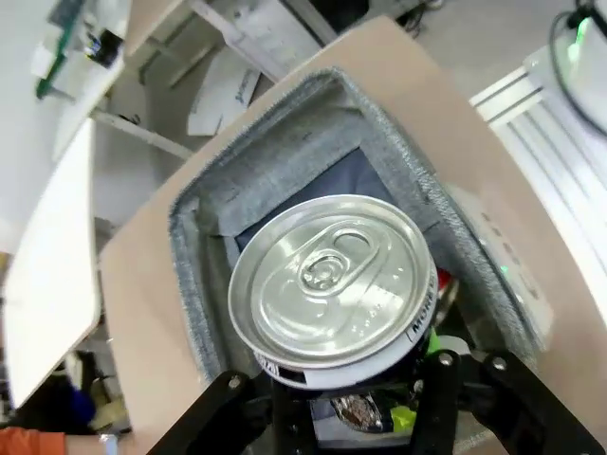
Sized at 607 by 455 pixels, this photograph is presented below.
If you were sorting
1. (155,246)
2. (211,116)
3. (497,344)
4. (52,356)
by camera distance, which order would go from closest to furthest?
(497,344)
(155,246)
(52,356)
(211,116)

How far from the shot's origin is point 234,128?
0.42 metres

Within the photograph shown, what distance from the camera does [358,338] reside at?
79 mm

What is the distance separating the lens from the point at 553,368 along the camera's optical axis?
193 mm

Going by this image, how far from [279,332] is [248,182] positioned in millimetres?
263

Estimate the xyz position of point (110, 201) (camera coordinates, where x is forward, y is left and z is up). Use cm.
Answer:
(148.5, 93.5, 15.1)

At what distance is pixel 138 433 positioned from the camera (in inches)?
15.76

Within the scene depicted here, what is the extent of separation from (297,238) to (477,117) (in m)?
0.25

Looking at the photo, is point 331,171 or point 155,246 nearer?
point 331,171

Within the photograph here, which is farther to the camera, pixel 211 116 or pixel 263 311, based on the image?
pixel 211 116

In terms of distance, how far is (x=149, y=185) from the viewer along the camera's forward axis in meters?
1.74

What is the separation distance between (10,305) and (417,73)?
1417 mm

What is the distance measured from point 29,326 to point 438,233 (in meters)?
1.07

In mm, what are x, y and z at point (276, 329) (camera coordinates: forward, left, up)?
(86, 7, -25)

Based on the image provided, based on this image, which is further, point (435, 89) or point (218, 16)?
point (218, 16)

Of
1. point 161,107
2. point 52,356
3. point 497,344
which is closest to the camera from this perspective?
point 497,344

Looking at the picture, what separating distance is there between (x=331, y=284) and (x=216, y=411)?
0.157 feet

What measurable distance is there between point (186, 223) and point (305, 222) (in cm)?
25.3

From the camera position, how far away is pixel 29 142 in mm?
1260

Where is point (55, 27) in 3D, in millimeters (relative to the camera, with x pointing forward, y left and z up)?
(971, 1034, 857)

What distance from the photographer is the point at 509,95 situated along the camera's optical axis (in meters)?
0.38

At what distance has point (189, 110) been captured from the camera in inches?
75.88

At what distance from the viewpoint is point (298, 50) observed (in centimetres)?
125.9
